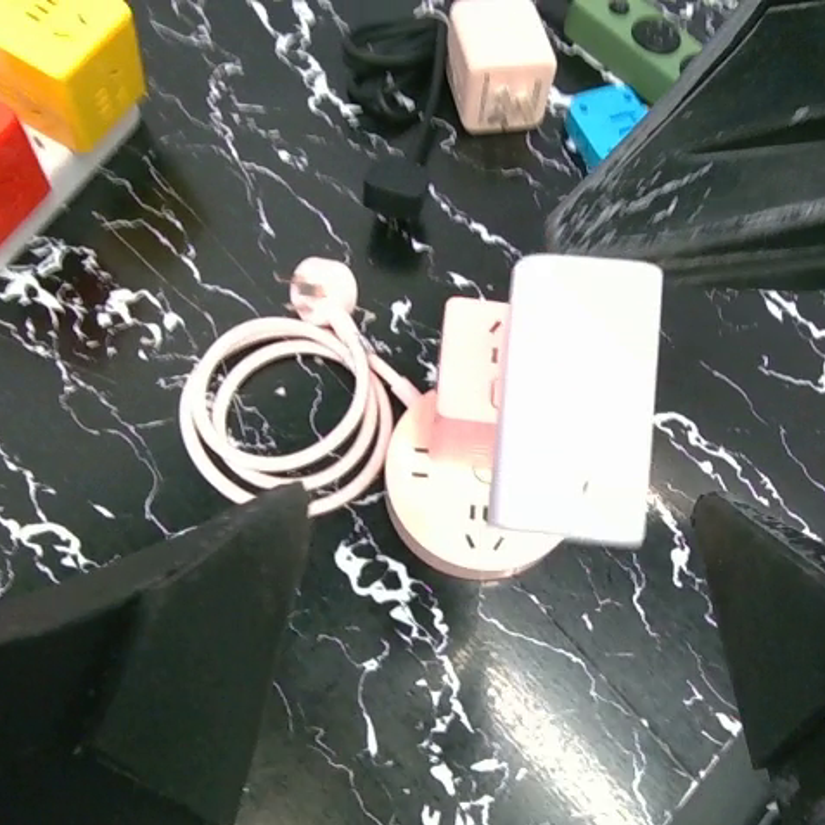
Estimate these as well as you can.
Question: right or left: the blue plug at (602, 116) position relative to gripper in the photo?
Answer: right

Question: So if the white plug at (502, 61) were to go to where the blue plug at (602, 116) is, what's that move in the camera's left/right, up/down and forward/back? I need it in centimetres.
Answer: 6.7 centimeters to the right, 1.1 centimeters down, 5.0 centimeters forward

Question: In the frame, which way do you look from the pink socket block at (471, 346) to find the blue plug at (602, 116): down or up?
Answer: up

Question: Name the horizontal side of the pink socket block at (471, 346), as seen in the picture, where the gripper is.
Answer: right

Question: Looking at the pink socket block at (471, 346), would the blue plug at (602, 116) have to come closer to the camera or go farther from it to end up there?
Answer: closer

